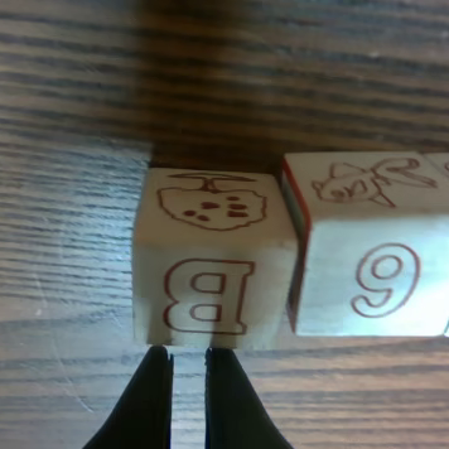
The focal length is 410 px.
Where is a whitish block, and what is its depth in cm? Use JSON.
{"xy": [392, 226], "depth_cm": 7.0}
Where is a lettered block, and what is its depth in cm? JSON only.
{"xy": [213, 252], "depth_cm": 7.1}
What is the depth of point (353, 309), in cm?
8.0
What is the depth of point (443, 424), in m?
0.147
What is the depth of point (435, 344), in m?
0.126
